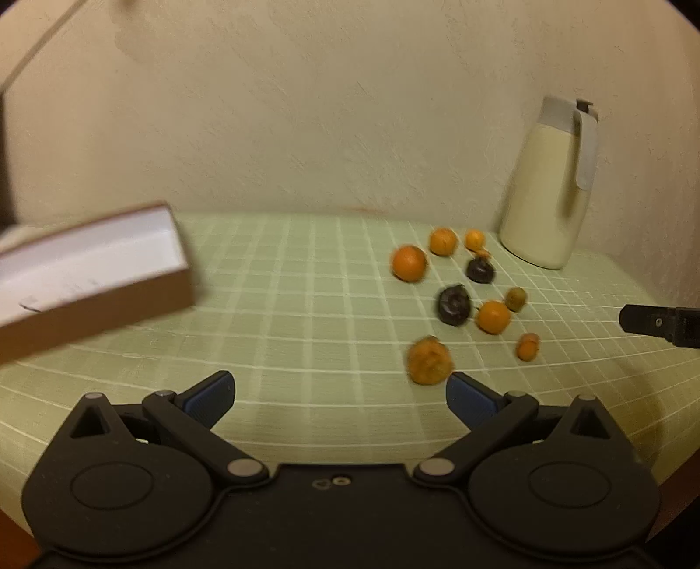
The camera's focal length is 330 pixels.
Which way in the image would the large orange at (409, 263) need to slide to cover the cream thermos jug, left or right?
right
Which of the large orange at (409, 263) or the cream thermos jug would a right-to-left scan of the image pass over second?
the large orange
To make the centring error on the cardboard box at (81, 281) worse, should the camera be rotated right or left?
right
